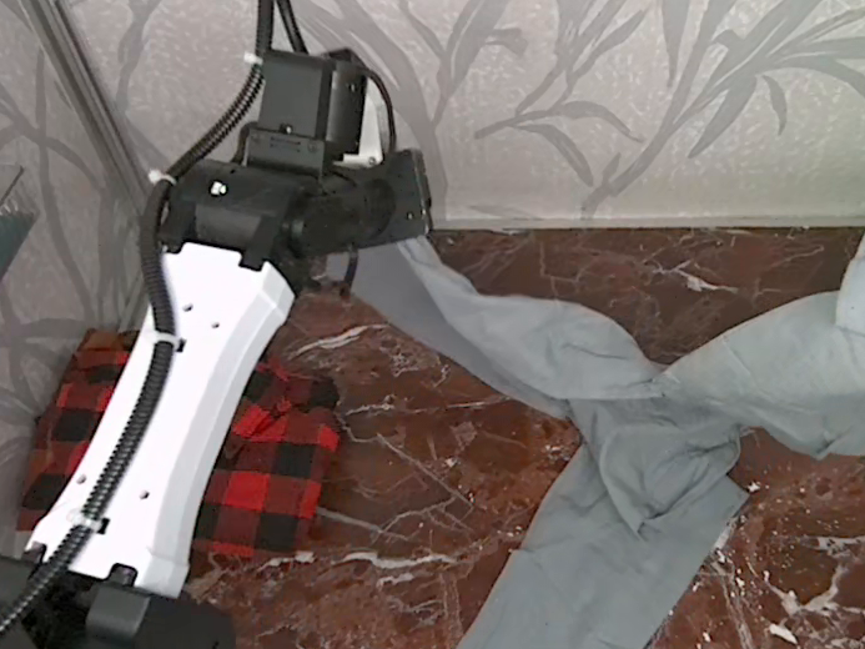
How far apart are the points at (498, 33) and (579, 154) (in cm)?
20.8
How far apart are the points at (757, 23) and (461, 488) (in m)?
0.627
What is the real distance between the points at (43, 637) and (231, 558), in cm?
51.7
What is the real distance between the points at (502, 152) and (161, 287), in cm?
75.1
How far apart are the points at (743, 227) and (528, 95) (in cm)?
34.7
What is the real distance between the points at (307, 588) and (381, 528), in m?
0.093
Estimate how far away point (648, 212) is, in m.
1.293
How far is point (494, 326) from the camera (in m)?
0.823
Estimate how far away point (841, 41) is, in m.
1.083
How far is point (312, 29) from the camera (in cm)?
105.9
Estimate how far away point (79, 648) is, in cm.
47.4
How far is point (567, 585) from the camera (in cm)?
92.2
